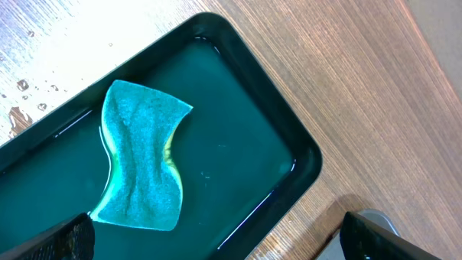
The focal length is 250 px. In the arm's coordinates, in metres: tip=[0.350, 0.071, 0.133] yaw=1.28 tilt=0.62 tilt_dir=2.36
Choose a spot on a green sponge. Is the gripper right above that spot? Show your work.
Green sponge: at (143, 113)
Where the gripper would land: (172, 190)
Gap right in the image ≈ -0.023 m
Gap up in the image ≈ 0.061 m
Image right, in the arm's axes = (cos(yaw), sin(yaw)) = (cos(1.28), sin(1.28)) = (0.287, 0.958)
Image up, in the arm's axes = (-sin(yaw), cos(yaw)) = (-0.958, 0.287)
Move = gap right × image right + gap up × image up = -0.023 × (0.287, 0.958) + 0.061 × (-0.958, 0.287) = (-0.065, -0.005) m
Target = tip + move = (0.350, 0.071) + (-0.065, -0.005) = (0.285, 0.066) m
Length of the move = √((-0.065)² + (-0.005)²) = 0.065 m
Lined up (within 0.02 m)? 0.065 ≥ 0.02, so no
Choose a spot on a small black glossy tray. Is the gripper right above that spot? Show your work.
Small black glossy tray: at (246, 154)
Where the gripper would land: (172, 190)
Gap right in the image ≈ 0.081 m
Gap up in the image ≈ 0.030 m
Image right, in the arm's axes = (cos(yaw), sin(yaw)) = (cos(1.28), sin(1.28)) = (0.287, 0.958)
Image up, in the arm's axes = (-sin(yaw), cos(yaw)) = (-0.958, 0.287)
Move = gap right × image right + gap up × image up = 0.081 × (0.287, 0.958) + 0.030 × (-0.958, 0.287) = (-0.005, 0.086) m
Target = tip + move = (0.350, 0.071) + (-0.005, 0.086) = (0.345, 0.157) m
Length of the move = √((-0.005)² + 0.086²) = 0.086 m
Lined up (within 0.02 m)? 0.086 ≥ 0.02, so no
